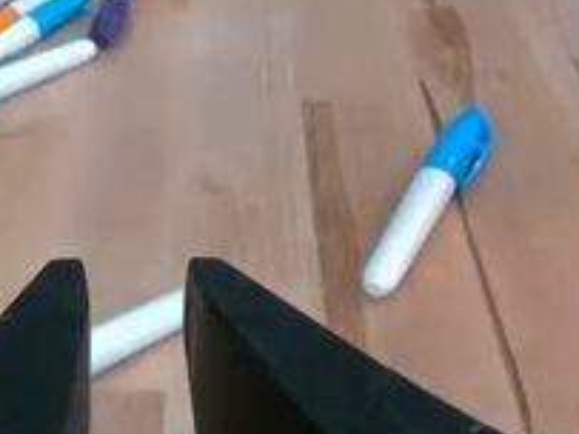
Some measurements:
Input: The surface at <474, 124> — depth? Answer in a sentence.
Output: The depth of the surface at <474, 124> is 32.4 centimetres.
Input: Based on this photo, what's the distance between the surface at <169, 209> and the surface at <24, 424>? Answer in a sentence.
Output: A straight line from the surface at <169, 209> to the surface at <24, 424> would be 24.5 centimetres long.
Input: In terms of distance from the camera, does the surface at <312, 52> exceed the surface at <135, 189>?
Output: Yep
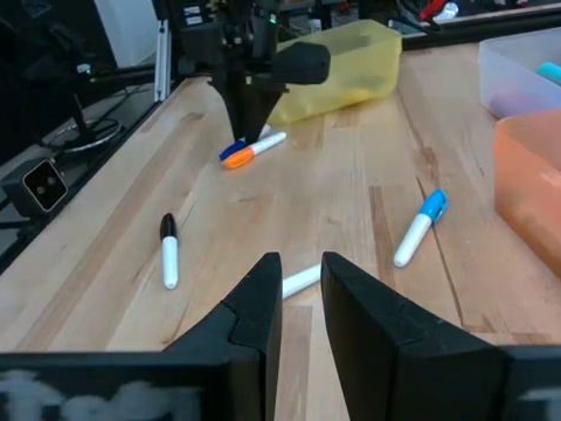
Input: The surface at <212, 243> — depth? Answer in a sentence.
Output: The depth of the surface at <212, 243> is 31.5 centimetres.
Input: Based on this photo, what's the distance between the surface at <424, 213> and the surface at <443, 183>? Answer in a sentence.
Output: A straight line from the surface at <424, 213> to the surface at <443, 183> would be 6.4 centimetres long.
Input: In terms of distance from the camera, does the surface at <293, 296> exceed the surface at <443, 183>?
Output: Nope
